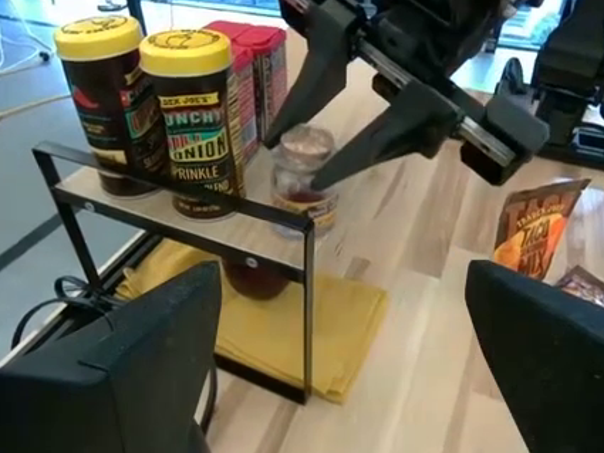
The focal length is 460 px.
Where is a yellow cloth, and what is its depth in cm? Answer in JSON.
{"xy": [259, 331], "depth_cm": 39.8}
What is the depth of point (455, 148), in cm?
64.4
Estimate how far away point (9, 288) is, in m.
1.45
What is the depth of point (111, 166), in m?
0.30
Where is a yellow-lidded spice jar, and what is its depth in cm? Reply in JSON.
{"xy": [186, 53], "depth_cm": 23.5}
